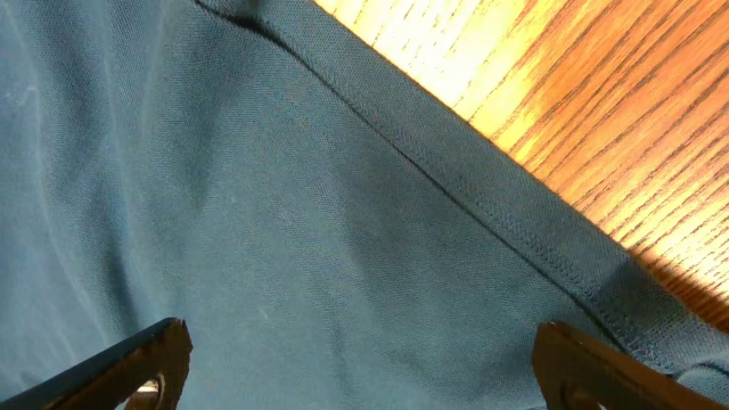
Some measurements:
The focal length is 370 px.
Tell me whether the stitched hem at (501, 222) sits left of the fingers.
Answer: No
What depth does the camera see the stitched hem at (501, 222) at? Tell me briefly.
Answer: Roughly 5.8 inches from the viewpoint.
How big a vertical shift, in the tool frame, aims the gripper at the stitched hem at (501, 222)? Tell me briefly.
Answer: Looks like 0.1 inches up.
